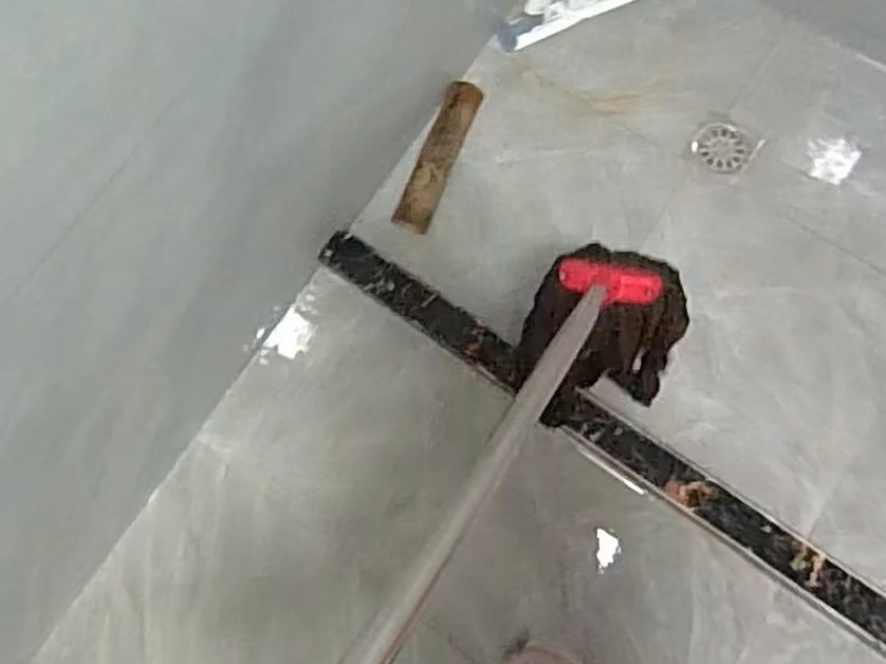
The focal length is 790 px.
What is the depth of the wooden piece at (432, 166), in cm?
129.4
